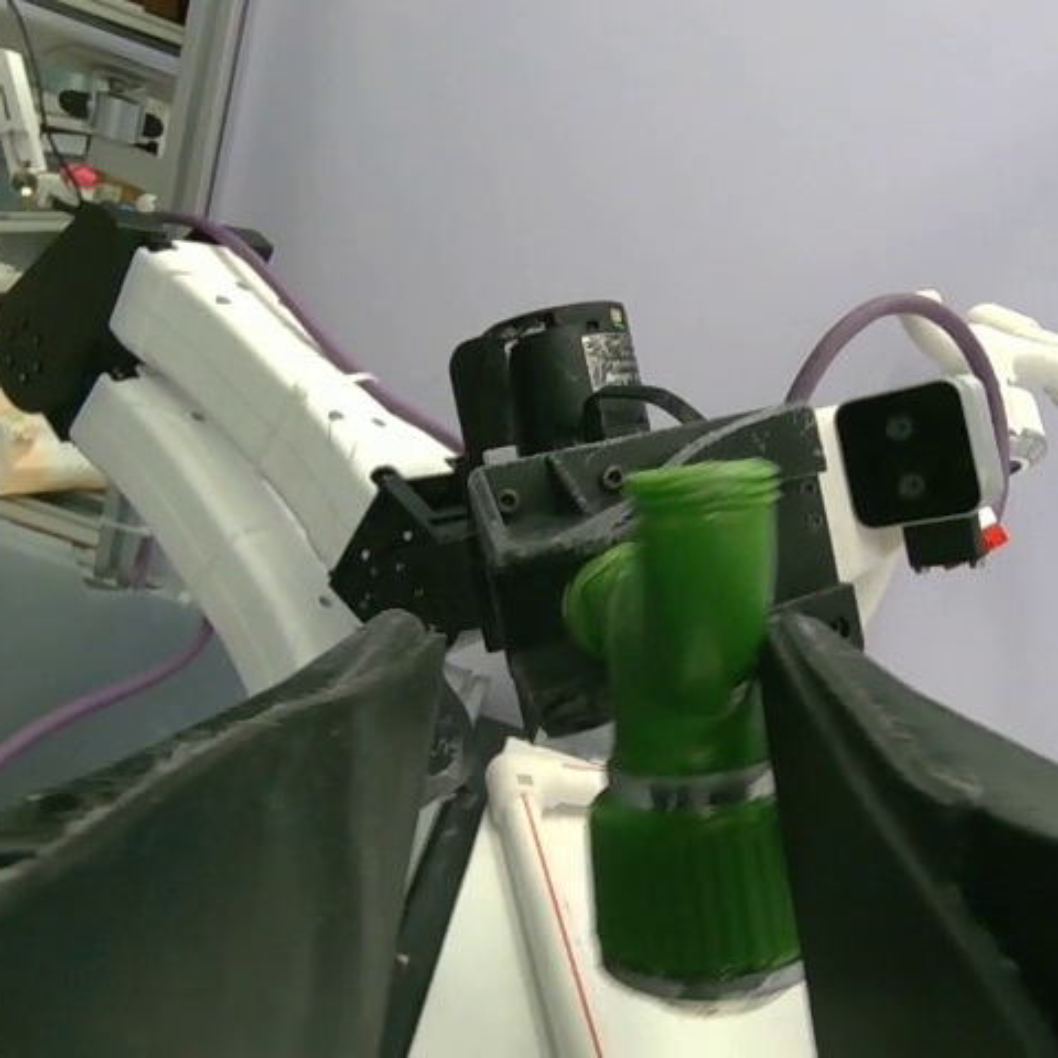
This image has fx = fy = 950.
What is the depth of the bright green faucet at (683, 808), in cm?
13.8
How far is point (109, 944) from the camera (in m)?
0.054
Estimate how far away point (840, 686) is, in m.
0.110
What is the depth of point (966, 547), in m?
0.288
